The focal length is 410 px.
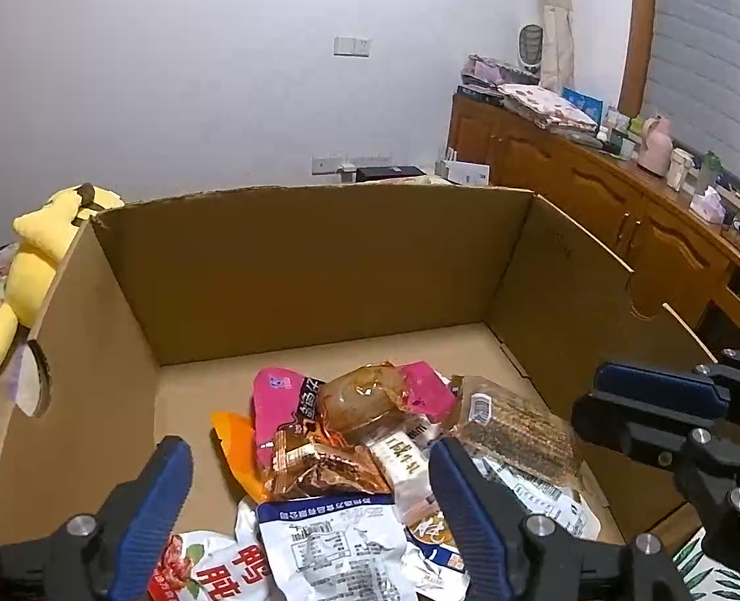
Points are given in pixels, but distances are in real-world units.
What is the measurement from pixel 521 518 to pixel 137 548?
81 millimetres

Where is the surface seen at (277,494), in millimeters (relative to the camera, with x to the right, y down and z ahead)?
(-42, 92, 171)

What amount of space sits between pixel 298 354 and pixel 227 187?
1713mm

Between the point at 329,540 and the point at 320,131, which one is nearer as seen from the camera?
the point at 329,540

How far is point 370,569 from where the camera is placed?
5.57 inches

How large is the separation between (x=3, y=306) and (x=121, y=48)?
128.3cm

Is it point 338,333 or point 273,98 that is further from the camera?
point 273,98

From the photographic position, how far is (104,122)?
4.314ft

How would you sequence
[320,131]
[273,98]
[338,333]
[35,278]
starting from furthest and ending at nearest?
1. [320,131]
2. [273,98]
3. [35,278]
4. [338,333]

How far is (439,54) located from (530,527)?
2.174m

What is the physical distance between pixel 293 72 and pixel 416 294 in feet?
5.482

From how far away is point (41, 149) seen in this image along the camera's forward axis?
1.219m

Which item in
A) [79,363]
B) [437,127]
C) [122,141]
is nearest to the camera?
[79,363]

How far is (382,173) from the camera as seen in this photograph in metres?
1.994

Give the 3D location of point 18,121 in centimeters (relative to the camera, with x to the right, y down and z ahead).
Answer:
(-142.2, -81.8, 108.6)

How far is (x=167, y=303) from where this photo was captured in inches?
8.97

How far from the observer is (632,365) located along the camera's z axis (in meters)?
0.130

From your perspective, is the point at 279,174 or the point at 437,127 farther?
the point at 437,127

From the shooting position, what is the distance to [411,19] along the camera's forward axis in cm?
160.5

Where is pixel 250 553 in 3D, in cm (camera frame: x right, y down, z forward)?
(-5.1, 11.5, 15.2)

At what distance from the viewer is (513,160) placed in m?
1.696

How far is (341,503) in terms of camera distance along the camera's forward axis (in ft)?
0.567

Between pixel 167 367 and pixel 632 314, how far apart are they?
307 mm
